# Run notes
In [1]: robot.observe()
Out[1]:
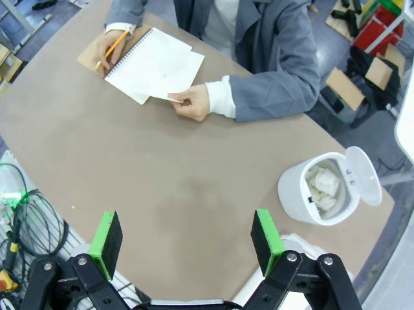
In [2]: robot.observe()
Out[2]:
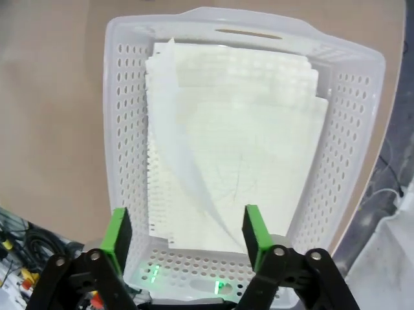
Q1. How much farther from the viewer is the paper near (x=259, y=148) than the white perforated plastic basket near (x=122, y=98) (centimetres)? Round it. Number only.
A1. 5

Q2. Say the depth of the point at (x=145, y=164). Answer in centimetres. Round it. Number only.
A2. 26

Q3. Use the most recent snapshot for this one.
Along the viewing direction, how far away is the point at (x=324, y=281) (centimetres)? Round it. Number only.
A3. 8

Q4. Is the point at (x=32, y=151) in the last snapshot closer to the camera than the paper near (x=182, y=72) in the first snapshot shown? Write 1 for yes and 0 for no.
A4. 1

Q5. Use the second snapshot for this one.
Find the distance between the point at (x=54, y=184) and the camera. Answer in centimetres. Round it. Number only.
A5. 31

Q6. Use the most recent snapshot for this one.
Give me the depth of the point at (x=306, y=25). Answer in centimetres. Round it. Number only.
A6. 13

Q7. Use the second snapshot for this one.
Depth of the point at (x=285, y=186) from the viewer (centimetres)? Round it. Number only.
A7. 25

